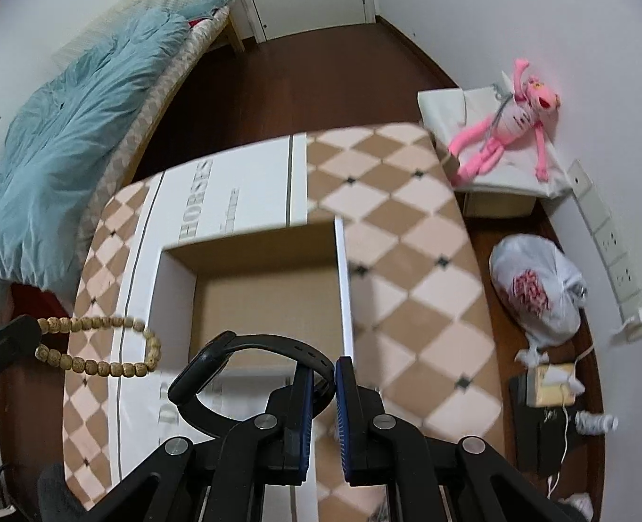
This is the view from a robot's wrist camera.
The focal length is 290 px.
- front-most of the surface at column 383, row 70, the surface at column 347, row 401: surface at column 347, row 401
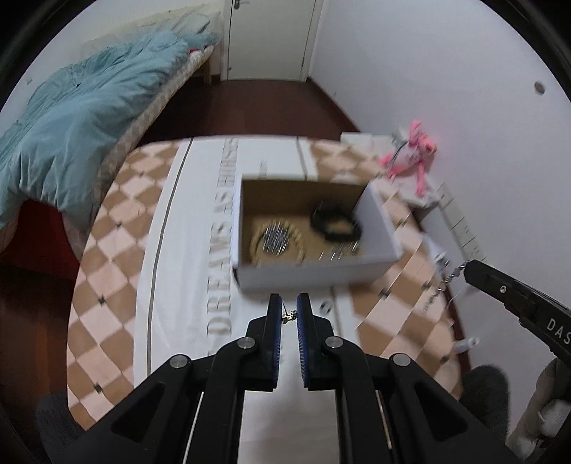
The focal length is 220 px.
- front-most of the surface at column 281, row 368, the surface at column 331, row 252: surface at column 281, row 368
